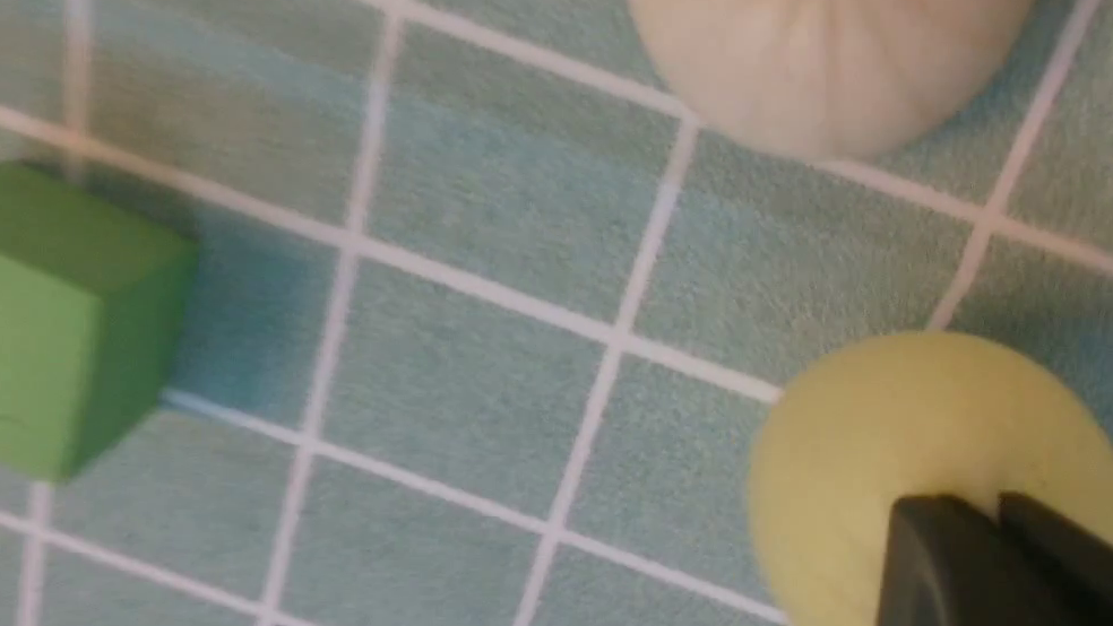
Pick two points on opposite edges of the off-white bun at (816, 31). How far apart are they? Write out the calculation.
True size ≈ 4.7 cm
Endpoints: (637, 31), (1019, 31)
Size in the image = 1019 - 637 = 382 px
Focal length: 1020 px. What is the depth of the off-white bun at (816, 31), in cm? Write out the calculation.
Depth = focal length * true size / size in the image = 1020 * 4.7 / 382 = 12.5 cm
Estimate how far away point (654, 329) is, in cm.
17.2
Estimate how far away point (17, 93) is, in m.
0.17
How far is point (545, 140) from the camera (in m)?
0.16
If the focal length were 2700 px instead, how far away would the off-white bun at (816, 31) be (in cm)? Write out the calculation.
Depth = focal length * true size / size in the image = 2700 * 4.7 / 382 = 33.2 cm
